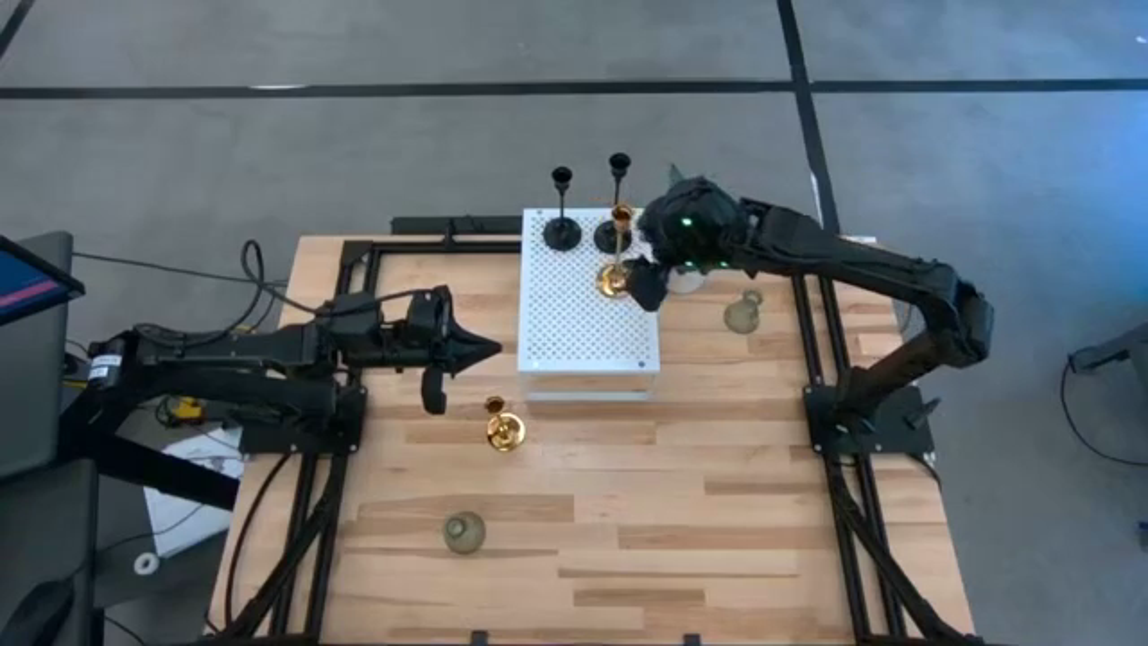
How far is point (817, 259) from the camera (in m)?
0.662
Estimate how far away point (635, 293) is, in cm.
78.4
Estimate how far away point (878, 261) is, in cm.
65.2
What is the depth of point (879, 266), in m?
0.649
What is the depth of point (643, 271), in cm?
77.9
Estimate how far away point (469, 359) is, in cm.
77.9
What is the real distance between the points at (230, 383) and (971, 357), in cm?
99.2
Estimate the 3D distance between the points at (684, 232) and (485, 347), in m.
0.309
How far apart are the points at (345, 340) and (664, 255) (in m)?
0.434
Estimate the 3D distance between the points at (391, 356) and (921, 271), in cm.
64.9
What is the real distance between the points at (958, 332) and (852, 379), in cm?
26.4
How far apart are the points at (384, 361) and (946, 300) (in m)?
0.678
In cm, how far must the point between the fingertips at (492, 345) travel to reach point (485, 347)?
1.3
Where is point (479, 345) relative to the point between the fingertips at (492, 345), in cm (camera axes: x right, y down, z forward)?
-1.6, 0.0, -0.9
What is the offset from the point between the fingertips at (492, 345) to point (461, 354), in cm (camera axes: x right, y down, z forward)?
-4.0, 1.2, -0.8
